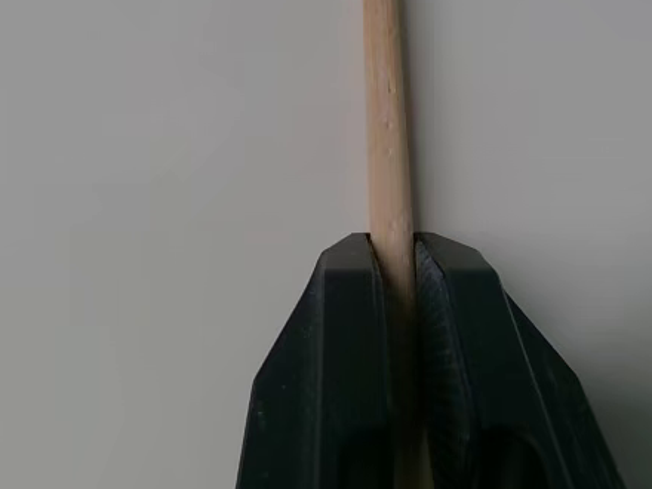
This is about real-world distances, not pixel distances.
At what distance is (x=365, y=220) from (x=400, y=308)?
0.88 inches

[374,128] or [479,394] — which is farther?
[374,128]

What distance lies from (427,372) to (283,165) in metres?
0.049

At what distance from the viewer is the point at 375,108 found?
3.86 inches

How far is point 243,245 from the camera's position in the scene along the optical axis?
0.105m

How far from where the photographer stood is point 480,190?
104 millimetres

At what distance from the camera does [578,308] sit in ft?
0.310

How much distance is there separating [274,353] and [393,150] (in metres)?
0.042

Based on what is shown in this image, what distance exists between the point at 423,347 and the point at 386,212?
2.2 cm

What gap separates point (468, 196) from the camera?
10.4 centimetres

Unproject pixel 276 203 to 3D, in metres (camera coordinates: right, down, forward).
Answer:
(-0.009, -0.007, 0.107)

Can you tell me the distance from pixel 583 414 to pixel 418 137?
0.061 metres

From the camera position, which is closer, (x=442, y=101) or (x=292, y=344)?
(x=292, y=344)

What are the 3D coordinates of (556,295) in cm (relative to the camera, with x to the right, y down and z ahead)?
(3.8, 0.8, 9.6)

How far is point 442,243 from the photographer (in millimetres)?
89

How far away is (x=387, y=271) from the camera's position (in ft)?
0.292

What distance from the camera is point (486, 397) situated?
0.061 m

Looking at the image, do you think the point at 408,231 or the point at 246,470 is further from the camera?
the point at 408,231

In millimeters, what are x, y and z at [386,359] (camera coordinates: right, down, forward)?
(7, 12, 64)

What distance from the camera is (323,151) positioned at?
11.0 cm
